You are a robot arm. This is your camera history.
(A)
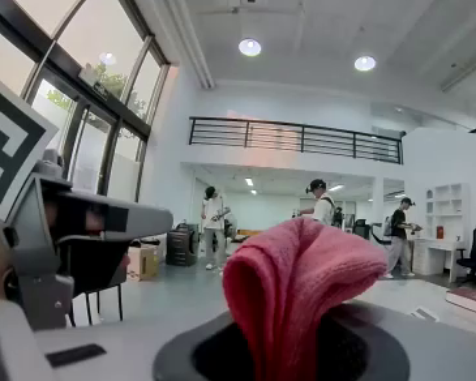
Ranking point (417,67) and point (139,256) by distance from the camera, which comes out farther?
Point (417,67)

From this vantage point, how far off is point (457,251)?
About 6.7 ft

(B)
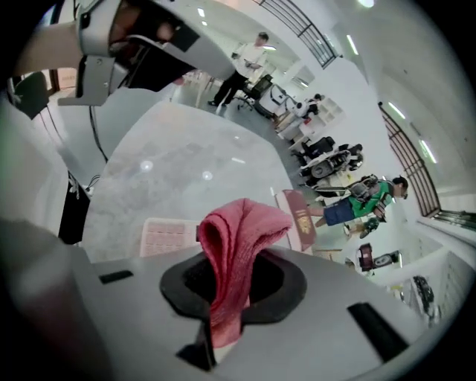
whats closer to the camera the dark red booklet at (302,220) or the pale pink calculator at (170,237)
The pale pink calculator

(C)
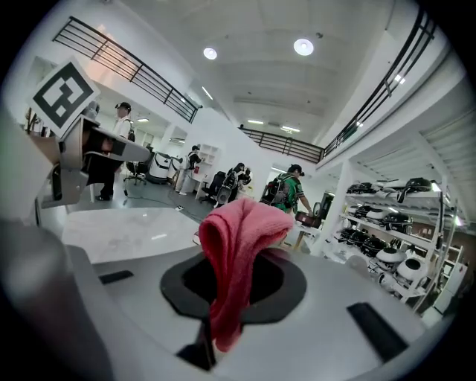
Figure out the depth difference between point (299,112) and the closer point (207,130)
About 3.6 ft

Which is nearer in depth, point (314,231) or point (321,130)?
Point (314,231)

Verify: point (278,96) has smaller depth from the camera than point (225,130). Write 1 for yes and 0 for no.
0

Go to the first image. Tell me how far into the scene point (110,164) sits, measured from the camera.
About 11.2 ft

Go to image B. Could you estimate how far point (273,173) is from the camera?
About 1.6 ft

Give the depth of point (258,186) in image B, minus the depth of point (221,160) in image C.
-11.5 ft

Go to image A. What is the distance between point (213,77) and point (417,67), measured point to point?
About 21.0 ft

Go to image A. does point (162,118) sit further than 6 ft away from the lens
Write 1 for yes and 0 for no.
1

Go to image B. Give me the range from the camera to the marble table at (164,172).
About 0.8 ft

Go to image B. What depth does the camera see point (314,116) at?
About 9.2 ft

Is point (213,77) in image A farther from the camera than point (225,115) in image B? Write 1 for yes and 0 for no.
1

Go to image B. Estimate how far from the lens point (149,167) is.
About 0.7 ft

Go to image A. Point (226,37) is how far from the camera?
About 15.7 ft

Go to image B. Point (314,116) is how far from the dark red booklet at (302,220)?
About 13.2 ft

